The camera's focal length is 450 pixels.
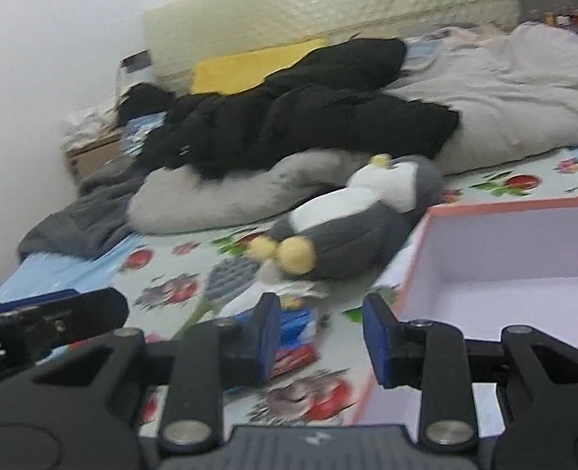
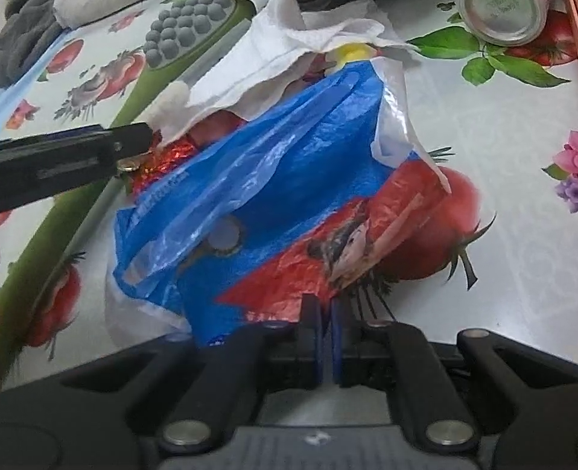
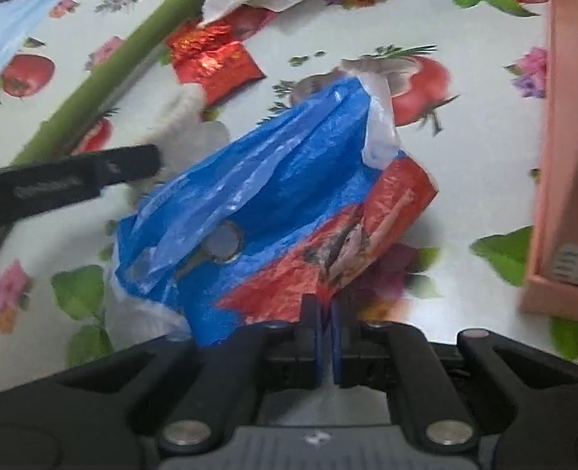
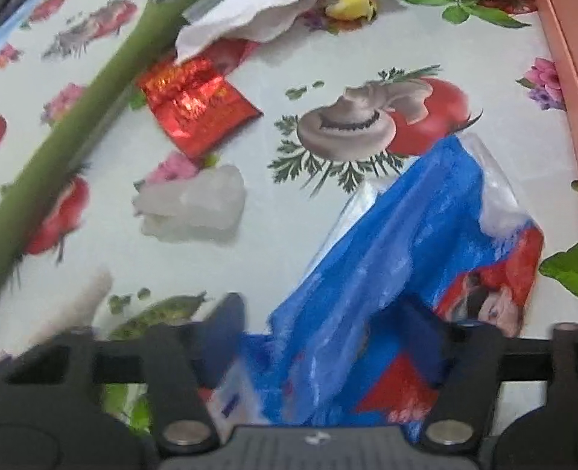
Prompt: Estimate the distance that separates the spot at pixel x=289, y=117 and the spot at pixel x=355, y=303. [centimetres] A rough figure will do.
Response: Around 16 centimeters.

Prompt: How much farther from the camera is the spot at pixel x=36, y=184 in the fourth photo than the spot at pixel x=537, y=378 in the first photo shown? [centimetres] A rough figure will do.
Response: 21 centimeters.

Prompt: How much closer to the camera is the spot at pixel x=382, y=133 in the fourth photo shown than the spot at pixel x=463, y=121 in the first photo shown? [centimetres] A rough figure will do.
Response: 53 centimeters.

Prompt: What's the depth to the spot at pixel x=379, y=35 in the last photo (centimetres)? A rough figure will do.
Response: Around 30 centimeters.

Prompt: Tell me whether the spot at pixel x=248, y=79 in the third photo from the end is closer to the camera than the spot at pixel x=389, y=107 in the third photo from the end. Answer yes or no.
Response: No.

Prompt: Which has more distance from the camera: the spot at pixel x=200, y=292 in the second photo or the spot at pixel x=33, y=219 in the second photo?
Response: The spot at pixel x=33, y=219 in the second photo.

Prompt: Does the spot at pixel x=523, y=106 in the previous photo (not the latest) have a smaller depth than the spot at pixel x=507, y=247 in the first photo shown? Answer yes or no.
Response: Yes.

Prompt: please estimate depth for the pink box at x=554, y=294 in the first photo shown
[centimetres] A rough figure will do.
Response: Around 47 centimeters.

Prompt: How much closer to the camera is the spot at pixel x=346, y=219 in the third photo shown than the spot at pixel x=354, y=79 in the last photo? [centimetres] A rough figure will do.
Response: 12 centimeters.

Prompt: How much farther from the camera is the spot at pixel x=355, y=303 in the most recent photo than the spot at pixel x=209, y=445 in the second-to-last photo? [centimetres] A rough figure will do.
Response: 8 centimeters.

